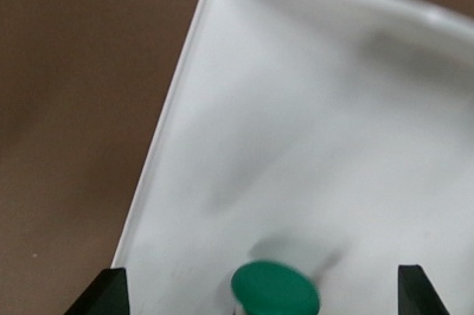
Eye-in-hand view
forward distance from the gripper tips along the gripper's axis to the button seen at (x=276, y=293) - 29 mm
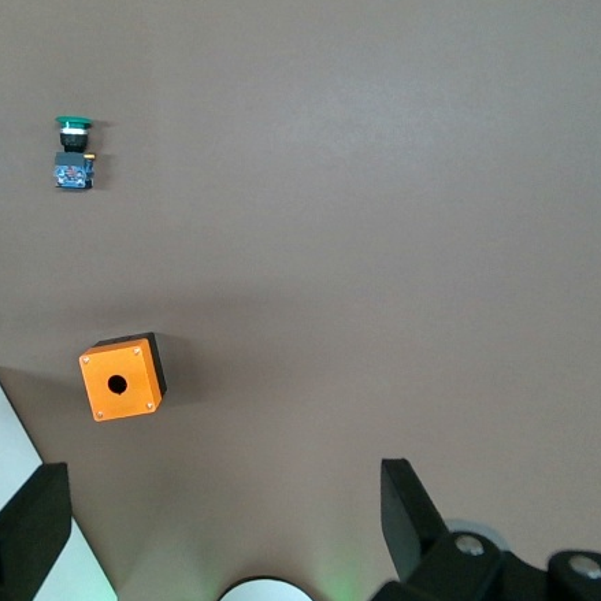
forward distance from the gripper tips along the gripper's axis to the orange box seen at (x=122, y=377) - 412 mm
